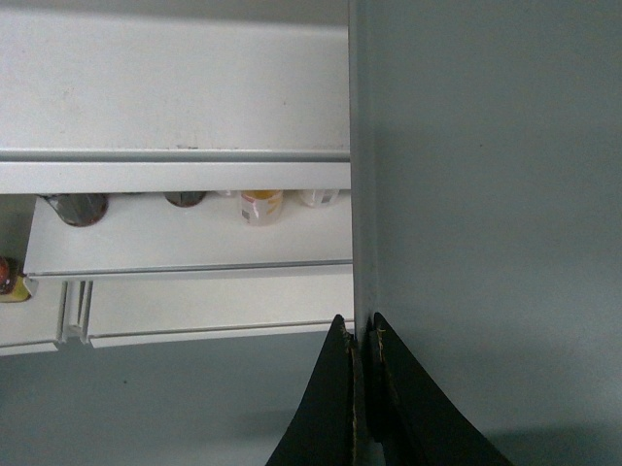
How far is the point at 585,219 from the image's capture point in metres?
0.12

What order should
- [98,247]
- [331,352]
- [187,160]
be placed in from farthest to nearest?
[98,247] > [187,160] > [331,352]

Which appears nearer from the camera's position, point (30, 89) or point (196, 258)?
point (30, 89)

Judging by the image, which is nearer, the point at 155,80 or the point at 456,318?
the point at 456,318

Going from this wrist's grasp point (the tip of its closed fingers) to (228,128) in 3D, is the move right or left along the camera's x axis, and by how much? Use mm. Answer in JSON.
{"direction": "left", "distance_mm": 78}

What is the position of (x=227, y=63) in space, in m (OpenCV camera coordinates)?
(-0.076, -0.143, 0.315)

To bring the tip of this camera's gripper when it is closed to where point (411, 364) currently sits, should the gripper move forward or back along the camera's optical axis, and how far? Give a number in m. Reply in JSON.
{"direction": "back", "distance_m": 0.022}

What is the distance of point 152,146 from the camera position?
280 millimetres

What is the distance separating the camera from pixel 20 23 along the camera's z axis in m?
0.31

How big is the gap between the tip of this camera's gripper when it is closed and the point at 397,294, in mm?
16

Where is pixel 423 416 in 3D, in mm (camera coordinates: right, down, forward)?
(17, 30, 67)

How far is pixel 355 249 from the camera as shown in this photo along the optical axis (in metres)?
0.10

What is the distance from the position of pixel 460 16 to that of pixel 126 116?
0.24 metres

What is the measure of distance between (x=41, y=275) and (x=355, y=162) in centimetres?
59.3

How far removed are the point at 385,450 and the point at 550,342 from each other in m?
0.06

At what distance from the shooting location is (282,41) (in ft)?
1.08

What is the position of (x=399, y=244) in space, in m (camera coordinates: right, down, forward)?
(0.022, 0.001, 0.111)

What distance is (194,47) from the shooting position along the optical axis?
319 mm

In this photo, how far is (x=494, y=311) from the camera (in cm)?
11.0

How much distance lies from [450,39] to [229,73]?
223 millimetres

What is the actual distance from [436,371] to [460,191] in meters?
0.05

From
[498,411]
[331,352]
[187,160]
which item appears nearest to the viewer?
[331,352]

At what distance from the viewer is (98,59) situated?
0.997ft

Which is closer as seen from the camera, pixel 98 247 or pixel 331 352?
pixel 331 352

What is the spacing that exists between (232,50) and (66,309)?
2.205 feet

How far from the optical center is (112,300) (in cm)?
78.1

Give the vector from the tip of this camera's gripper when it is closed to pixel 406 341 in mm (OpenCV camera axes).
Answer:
(14, 5, 6)
